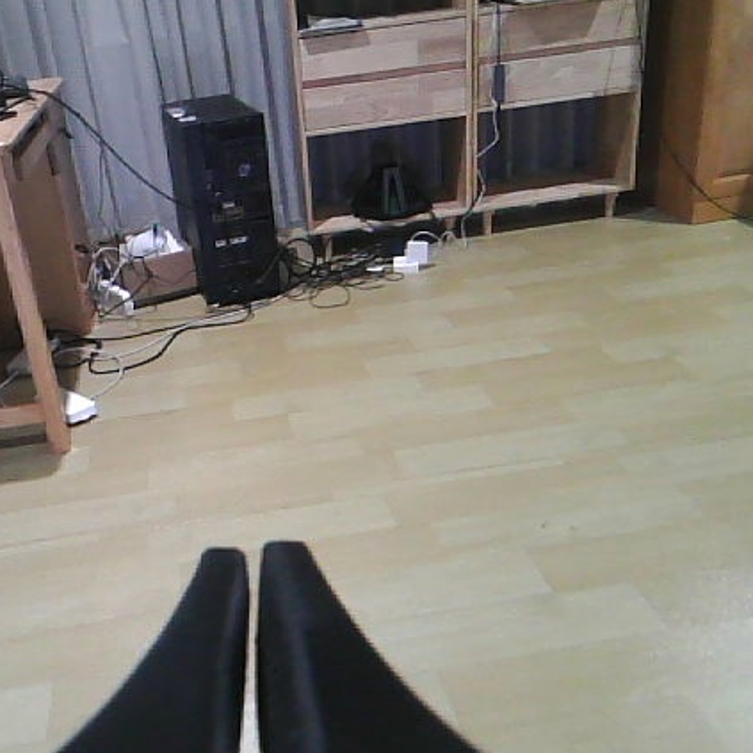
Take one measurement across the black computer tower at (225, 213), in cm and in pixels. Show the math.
Actual size ≈ 66.9 cm
Endpoints: (210, 98), (237, 303)
Apparent size = √((237 - 210)² + (303 - 98)²) = 207 px
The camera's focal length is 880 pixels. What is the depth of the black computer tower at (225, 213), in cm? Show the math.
Distance from the camera = focal length · actual size / apparent size = 880 · 66.9 / 207 = 284.4 cm
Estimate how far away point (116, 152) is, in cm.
332.7
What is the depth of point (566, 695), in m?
1.276
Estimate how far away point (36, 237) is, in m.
2.645
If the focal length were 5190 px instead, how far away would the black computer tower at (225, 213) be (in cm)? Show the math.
Distance from the camera = focal length · actual size / apparent size = 5190 · 66.9 / 207 = 1677.3 cm
